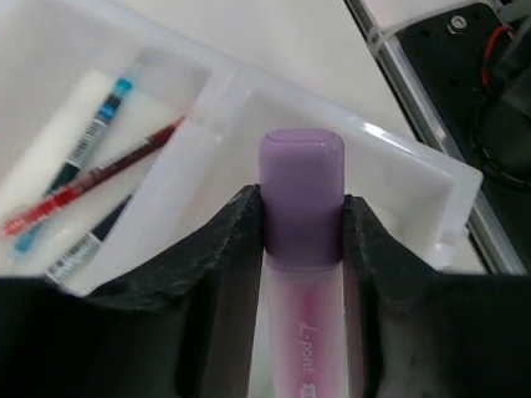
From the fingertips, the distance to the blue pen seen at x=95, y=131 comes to one hundred eighty-four millimetres.
